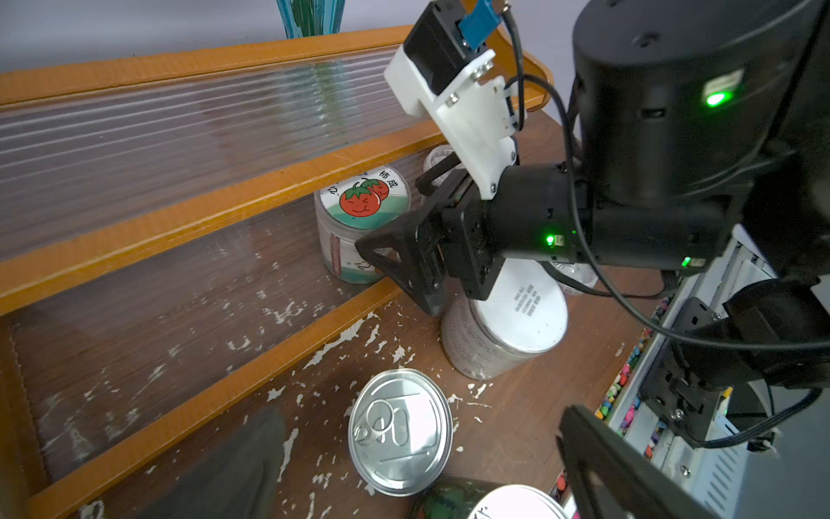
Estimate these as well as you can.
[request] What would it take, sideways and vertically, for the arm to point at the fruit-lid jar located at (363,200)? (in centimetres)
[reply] 4.7 to the left; 1.6 up
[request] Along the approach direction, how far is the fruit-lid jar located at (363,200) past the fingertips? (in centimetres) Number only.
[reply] 17.9
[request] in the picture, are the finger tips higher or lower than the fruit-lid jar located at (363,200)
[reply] lower
